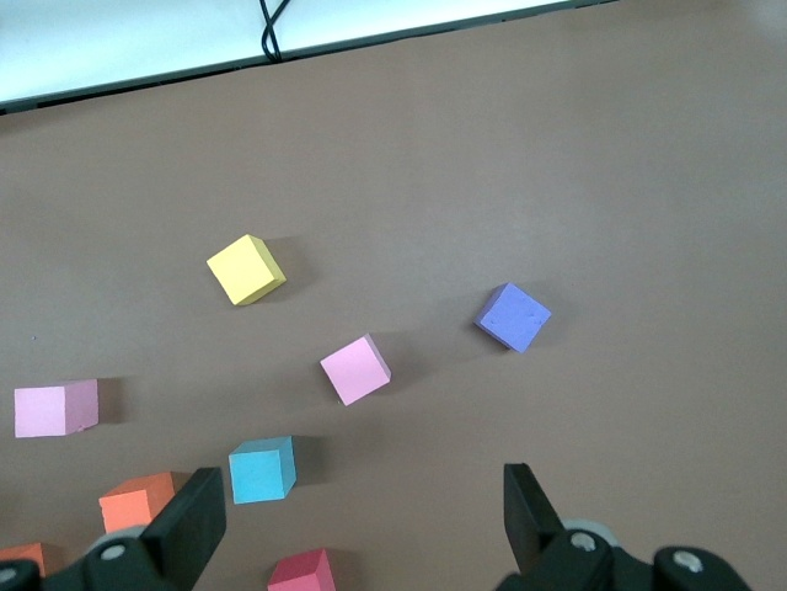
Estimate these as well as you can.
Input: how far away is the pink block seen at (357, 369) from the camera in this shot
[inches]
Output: 22
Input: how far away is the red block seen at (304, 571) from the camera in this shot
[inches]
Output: 22
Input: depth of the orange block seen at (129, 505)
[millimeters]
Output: 559
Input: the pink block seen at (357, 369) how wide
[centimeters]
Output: 6
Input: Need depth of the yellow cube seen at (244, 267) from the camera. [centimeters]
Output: 56
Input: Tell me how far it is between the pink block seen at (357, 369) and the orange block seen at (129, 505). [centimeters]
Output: 32
